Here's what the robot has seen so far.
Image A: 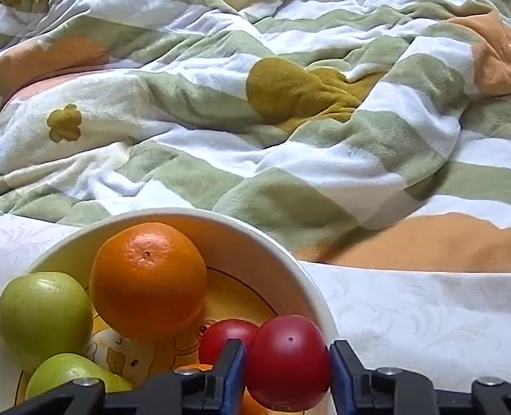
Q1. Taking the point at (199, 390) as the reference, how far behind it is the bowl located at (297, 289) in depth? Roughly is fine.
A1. 4 in

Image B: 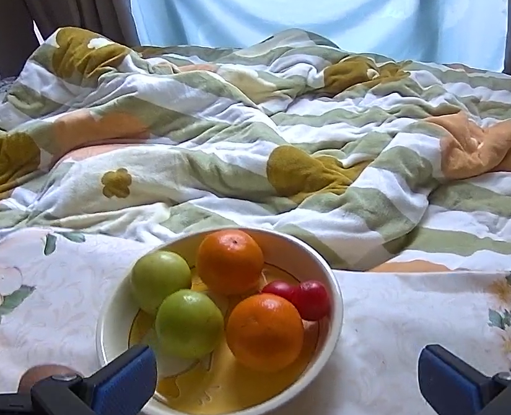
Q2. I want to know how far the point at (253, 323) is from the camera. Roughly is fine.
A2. 12 in

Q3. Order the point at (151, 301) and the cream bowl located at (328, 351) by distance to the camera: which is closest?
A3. the cream bowl located at (328, 351)

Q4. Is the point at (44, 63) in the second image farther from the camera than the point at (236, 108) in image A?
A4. yes

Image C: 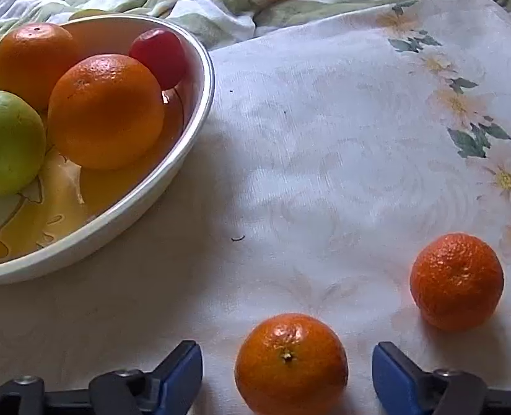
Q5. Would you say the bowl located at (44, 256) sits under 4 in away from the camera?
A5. no

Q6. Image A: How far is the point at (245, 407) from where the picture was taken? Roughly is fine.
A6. 6 in

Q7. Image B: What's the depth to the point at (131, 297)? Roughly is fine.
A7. 16 in

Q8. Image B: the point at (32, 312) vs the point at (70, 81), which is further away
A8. the point at (70, 81)

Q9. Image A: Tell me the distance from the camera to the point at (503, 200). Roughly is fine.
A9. 18 in

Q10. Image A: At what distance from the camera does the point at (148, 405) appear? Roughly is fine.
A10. 3 in

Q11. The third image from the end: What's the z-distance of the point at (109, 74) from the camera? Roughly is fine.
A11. 27 in

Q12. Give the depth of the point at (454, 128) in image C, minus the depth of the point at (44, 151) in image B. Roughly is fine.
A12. -31 in

